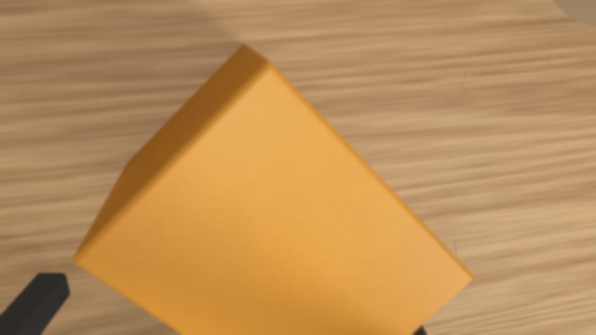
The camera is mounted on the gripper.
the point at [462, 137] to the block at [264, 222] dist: 3.2 inches
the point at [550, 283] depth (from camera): 5.9 inches
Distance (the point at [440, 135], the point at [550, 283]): 2.9 inches
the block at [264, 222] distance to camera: 2.7 inches
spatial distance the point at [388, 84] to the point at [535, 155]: 2.1 inches
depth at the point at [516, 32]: 4.7 inches
